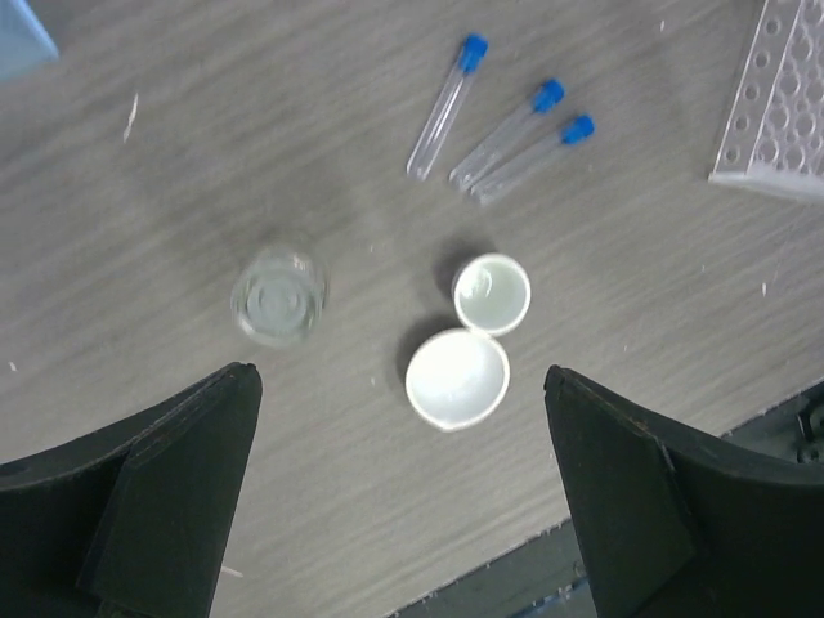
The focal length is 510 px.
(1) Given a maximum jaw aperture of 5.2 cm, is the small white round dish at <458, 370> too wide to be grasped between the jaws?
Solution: Yes
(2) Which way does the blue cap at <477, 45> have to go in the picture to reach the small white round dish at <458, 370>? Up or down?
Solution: Down
